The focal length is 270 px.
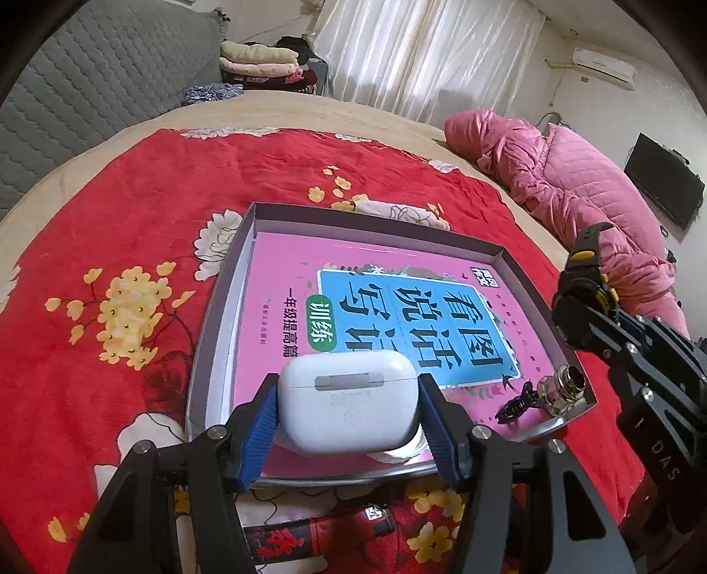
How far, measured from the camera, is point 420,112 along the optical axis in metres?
2.134

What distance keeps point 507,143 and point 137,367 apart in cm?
104.5

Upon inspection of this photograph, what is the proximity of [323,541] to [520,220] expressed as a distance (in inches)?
28.69

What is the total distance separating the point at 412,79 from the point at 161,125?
2.442 metres

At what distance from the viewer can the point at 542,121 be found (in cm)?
201.7

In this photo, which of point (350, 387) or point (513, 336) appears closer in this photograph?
point (350, 387)

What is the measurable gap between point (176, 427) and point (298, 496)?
0.246 ft

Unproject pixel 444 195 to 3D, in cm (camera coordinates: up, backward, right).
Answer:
(20.7, -44.2, 17.0)

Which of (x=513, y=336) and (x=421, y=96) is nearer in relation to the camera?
(x=513, y=336)

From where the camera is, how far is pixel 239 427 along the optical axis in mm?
78

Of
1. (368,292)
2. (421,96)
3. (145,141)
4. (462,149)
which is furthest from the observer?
(421,96)

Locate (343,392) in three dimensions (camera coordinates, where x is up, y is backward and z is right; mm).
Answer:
(-31, -99, -3)

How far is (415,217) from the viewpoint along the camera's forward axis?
0.320 m

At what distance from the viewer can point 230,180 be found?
29.8 centimetres

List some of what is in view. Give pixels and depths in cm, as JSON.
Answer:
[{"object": "earbud case", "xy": [348, 405], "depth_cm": 9.8}]

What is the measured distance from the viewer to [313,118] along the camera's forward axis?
695 millimetres

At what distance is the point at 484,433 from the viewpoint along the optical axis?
0.072m

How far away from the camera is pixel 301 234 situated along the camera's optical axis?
25.4 cm
